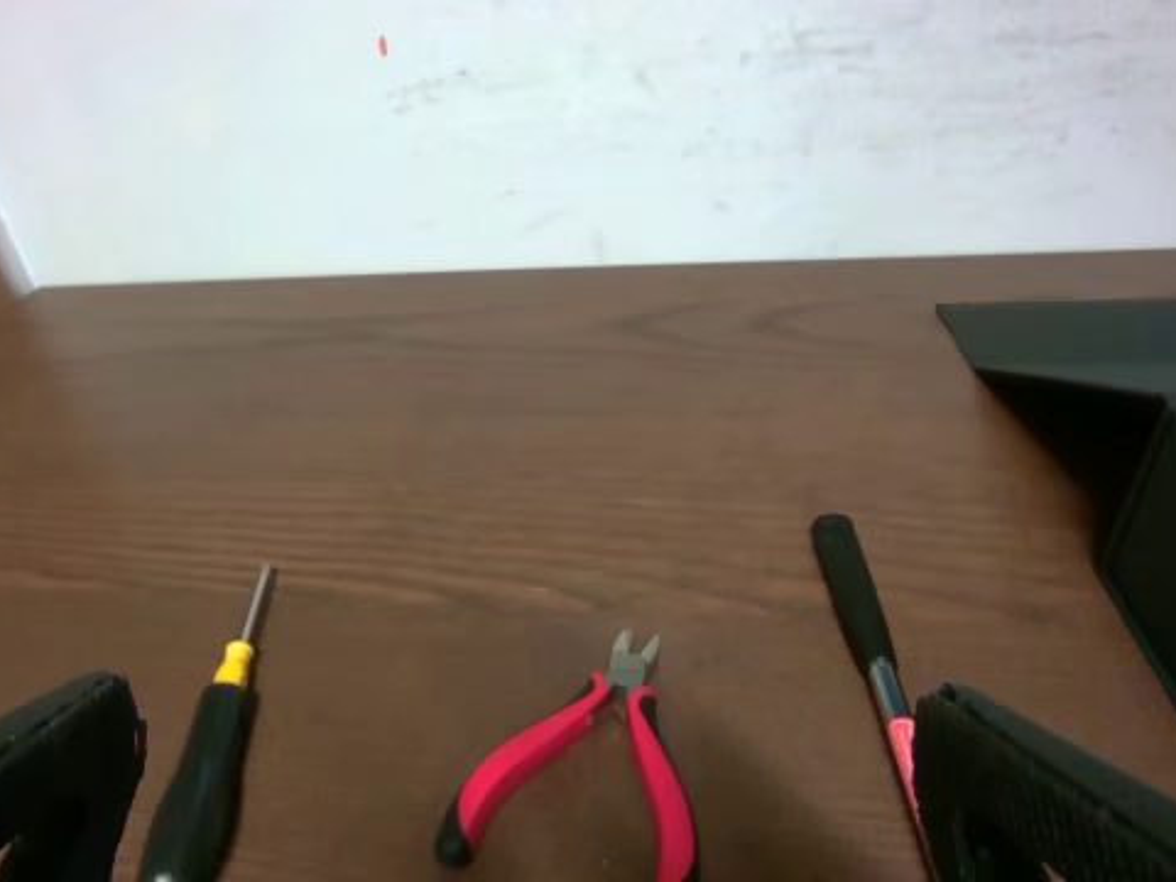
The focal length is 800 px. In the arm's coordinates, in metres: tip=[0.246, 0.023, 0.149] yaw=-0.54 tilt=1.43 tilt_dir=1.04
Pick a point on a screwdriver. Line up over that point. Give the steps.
Screwdriver: pixel (194, 817)
Where the gripper would land: below the picture
Gap right in the picture ≈ -0.122 m
Gap up in the picture ≈ 0.083 m
Picture right, in the arm's axes = (cos(yaw), sin(yaw)) = (cos(-0.54), sin(-0.54)) = (0.858, -0.514)
Picture up, in the arm's axes = (-sin(yaw), cos(yaw)) = (0.514, 0.858)
Move = gap right × picture right + gap up × picture up = -0.122 × (0.858, -0.514) + 0.083 × (0.514, 0.858) = (-0.062, 0.134) m
New position = tip + move = (0.246, 0.023) + (-0.062, 0.134) = (0.184, 0.157) m
Length of the move = √((-0.062)² + 0.134²) = 0.148 m
Lined up before moving (within 0.02 m)? 0.148 ≥ 0.02, so no
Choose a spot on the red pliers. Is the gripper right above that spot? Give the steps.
Red pliers: pixel (527, 750)
Where the gripper would land: below the picture
Gap right in the picture ≈ -0.015 m
Gap up in the picture ≈ 0.102 m
Picture right, in the arm's axes = (cos(yaw), sin(yaw)) = (cos(-0.54), sin(-0.54)) = (0.858, -0.514)
Picture up, in the arm's axes = (-sin(yaw), cos(yaw)) = (0.514, 0.858)
Move = gap right × picture right + gap up × picture up = -0.015 × (0.858, -0.514) + 0.102 × (0.514, 0.858) = (0.040, 0.095) m
New position = tip + move = (0.246, 0.023) + (0.040, 0.095) = (0.286, 0.118) m
Length of the move = √(0.040² + 0.095²) = 0.103 m
Lined up (within 0.02 m)? 0.103 ≥ 0.02, so no
